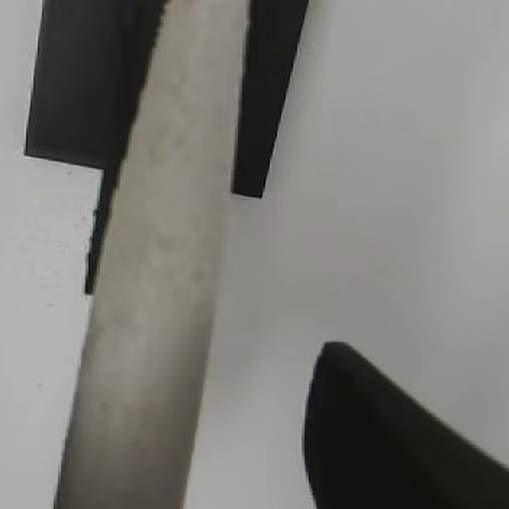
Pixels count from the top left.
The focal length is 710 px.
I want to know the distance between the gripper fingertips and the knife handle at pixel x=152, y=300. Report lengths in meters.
0.038 m
